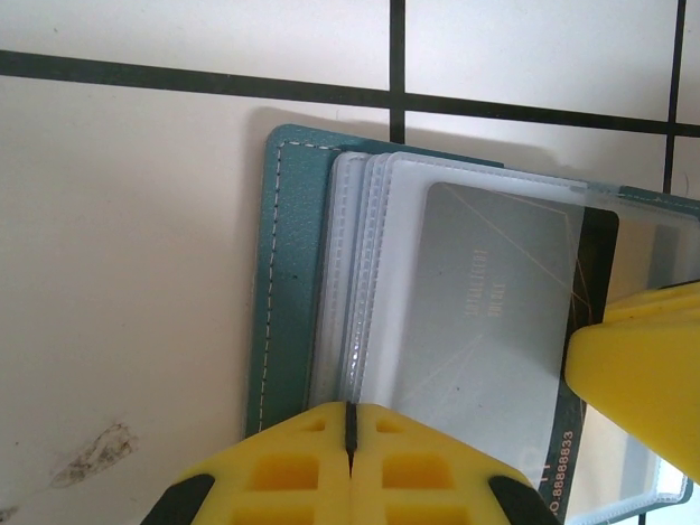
From where the picture was taken, point (530, 507) is about 6 cm away.
The z-distance from the camera to point (92, 41) is 8 cm.
Point (242, 103) lies at roughly 9 cm from the camera.
In this image, the depth of point (466, 243) is roughly 10 cm.
Straight-line distance, point (133, 185) to point (322, 355): 5 cm.
The scene depth at point (133, 185) is 8 cm.
